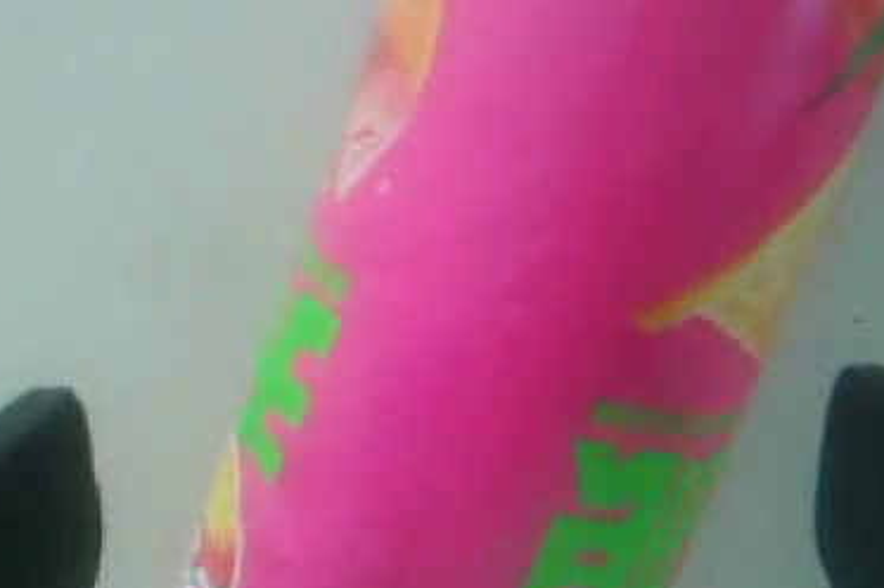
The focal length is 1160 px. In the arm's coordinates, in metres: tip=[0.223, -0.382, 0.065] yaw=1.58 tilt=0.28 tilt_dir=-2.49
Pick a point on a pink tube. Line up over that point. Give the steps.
Pink tube: pixel (600, 205)
Going straight down, the gripper lands at: (469, 550)
Gap right in the picture ≈ 0.013 m
Gap up in the picture ≈ 0.037 m
Picture right, in the arm's axes = (cos(yaw), sin(yaw)) = (cos(1.58), sin(1.58)) = (-0.009, 1.000)
Picture up, in the arm's axes = (-sin(yaw), cos(yaw)) = (-1.000, -0.009)
Move = gap right × picture right + gap up × picture up = 0.013 × (-0.009, 1.000) + 0.037 × (-1.000, -0.009) = (-0.037, 0.013) m
Target = tip + move = (0.223, -0.382) + (-0.037, 0.013) = (0.186, -0.369) m
Distance to move = √((-0.037)² + 0.013²) = 0.039 m
Lined up to begin with (within 0.02 m)? 0.039 ≥ 0.02, so no
